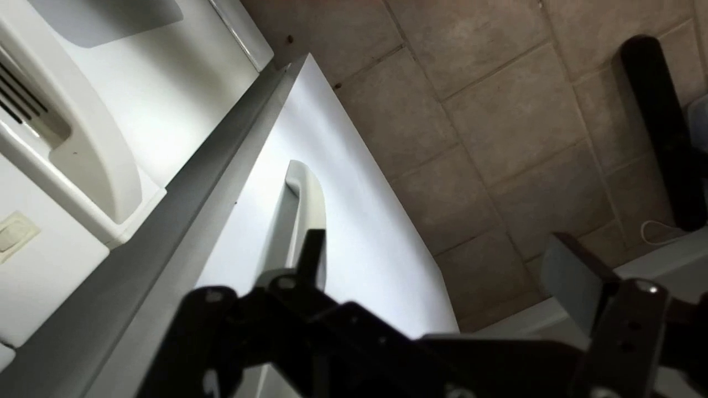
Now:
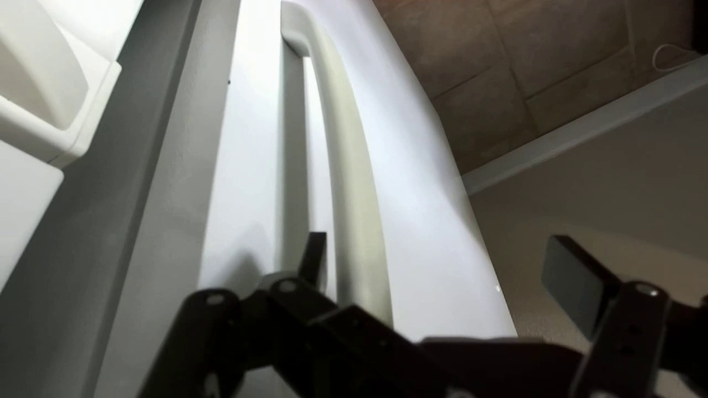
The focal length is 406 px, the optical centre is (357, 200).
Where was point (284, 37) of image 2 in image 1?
[287, 182]
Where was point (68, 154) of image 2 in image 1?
[116, 241]
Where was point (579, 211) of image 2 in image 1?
hidden
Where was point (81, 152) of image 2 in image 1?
[124, 241]
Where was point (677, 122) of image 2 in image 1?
[677, 293]
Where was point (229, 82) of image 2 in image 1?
[236, 203]
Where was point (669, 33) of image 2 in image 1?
[651, 211]
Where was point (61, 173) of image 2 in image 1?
[108, 251]
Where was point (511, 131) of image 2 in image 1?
[515, 292]
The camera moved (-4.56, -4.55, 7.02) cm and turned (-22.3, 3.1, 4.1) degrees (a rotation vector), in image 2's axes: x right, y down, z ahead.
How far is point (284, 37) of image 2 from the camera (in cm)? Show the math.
In image 1: (287, 182)
Lens distortion: small
With the camera's turn undone = (287, 182) rotated by (22.3, -3.1, -4.1) degrees = (248, 18)
Disparity in x = 248 − 284 = -36 px
Pixels from centre = 248 − 357 = -109 px
Depth = (focal length × move right − pixels from centre × move ahead) ÷ disparity = (406 × (-4.56) − (-109) × 7.02) ÷ (-36) = (-1851.36 − (-765.18)) ÷ (-36) = -1086.18 ÷ (-36) = 30.2 cm
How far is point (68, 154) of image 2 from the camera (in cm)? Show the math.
In image 1: (116, 241)
Lens distortion: small
With the camera's turn undone = (116, 241) rotated by (22.3, -3.1, -4.1) degrees = (75, 98)
Disparity in y = 98 − 154 = -56 px
Pixels from centre = 98 − 200 = -102 px
Depth = (focal length × move down − pixels from centre × move ahead) ÷ disparity = (406 × (-4.55) − (-102) × 7.02) ÷ (-56) = (-1847.3 − (-716.04)) ÷ (-56) = -1131.26 ÷ (-56) = 20.2 cm
